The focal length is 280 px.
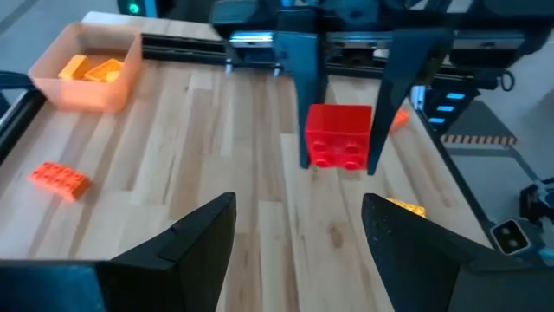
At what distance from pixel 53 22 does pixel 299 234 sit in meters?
2.798

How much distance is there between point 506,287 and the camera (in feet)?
0.157

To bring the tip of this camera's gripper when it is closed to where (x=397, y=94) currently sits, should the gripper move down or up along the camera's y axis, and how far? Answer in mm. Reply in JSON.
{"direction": "up", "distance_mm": 56}

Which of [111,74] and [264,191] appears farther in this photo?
[111,74]

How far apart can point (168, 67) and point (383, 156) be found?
1.534 feet

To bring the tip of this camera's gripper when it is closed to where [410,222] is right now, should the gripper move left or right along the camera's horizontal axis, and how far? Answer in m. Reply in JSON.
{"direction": "right", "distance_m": 0.028}

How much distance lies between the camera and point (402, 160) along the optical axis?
1.667ft

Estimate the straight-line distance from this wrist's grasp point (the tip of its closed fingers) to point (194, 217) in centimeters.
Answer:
4.4

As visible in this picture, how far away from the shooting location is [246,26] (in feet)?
0.639

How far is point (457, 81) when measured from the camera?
0.694m

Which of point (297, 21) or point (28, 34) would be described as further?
point (28, 34)

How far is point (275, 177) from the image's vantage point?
0.443m

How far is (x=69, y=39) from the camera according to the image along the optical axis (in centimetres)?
51.3

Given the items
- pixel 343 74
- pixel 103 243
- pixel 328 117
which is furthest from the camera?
pixel 343 74

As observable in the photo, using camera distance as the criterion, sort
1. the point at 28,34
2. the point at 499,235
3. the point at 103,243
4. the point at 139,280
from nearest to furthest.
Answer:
the point at 139,280 < the point at 103,243 < the point at 499,235 < the point at 28,34

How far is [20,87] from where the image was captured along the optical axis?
17.81 inches

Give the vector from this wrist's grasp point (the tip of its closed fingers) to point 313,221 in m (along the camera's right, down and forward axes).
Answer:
(0.040, 0.071, 0.293)

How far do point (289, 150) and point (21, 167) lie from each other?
391mm

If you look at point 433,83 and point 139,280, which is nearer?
point 139,280

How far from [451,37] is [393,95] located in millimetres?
40

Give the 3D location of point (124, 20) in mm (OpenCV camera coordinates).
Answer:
(-369, -330, 662)

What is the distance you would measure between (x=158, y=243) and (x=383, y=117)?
0.465 feet

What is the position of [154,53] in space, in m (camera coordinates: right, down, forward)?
(-0.261, -0.222, 0.586)

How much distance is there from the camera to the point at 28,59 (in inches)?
72.89

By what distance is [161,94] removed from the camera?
0.526m

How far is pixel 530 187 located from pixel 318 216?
1861 millimetres

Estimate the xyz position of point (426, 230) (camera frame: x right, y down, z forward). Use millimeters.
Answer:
(39, 19, 74)
